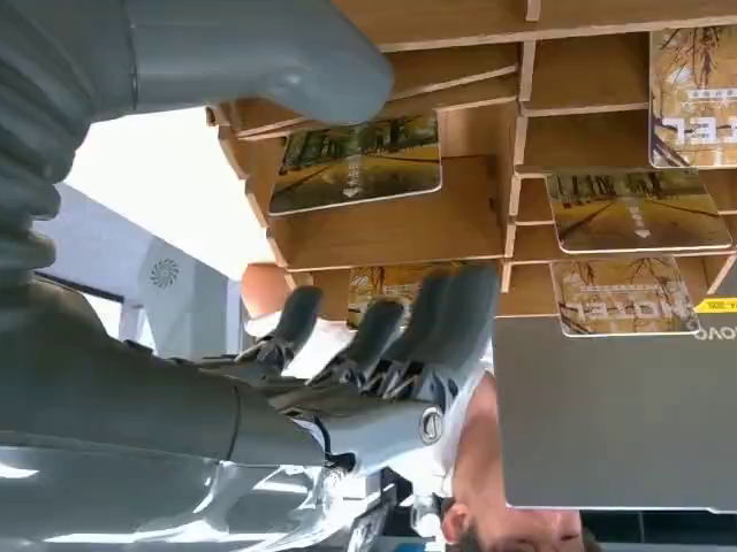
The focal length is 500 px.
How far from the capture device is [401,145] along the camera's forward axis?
165 mm

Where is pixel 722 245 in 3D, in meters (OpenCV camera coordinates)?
(0.113, -0.010, 0.152)

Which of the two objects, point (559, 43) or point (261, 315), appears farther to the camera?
point (261, 315)

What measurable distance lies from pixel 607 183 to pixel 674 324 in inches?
2.60

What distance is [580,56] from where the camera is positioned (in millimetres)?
165

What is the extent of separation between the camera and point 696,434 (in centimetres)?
31.8

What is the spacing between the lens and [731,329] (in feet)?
1.152

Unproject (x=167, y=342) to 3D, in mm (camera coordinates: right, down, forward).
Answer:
(-572, 190, 1452)

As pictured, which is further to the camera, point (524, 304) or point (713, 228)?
point (524, 304)

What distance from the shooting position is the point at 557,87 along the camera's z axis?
6.35 inches

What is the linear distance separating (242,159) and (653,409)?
31.2 centimetres

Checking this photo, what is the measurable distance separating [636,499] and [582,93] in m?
0.268

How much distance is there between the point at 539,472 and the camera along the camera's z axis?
1.054 ft

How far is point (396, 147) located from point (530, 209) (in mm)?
70

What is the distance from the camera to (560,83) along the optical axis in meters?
0.162

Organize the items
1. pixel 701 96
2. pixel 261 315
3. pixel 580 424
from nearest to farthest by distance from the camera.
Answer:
pixel 701 96, pixel 580 424, pixel 261 315

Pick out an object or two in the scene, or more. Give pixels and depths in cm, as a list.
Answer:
- laptop [691,403]: 32.8 cm

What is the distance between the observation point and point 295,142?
17.9cm
